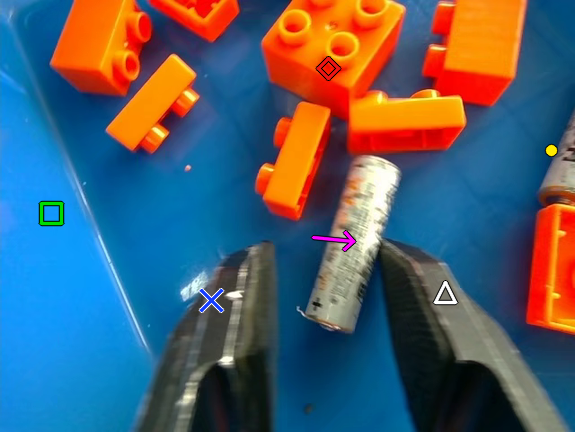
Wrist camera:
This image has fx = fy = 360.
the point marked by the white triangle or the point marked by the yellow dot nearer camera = point marked by the white triangle
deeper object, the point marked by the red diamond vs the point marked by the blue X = point marked by the red diamond
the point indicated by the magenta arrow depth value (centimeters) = 10
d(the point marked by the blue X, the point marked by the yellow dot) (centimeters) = 11
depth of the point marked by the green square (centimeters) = 11
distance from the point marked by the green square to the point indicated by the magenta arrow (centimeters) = 10
